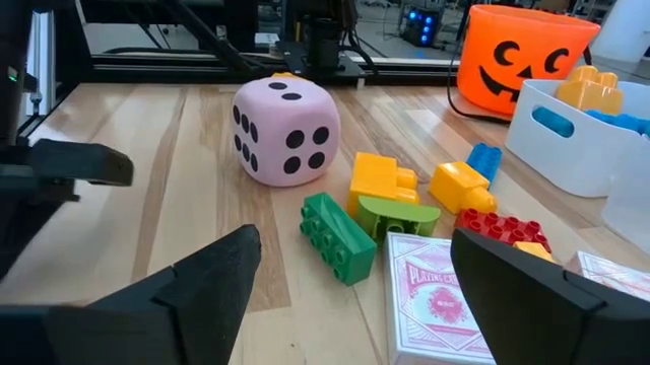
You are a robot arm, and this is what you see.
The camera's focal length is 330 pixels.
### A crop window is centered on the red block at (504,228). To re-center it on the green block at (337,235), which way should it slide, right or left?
left

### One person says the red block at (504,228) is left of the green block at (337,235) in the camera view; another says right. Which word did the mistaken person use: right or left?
left

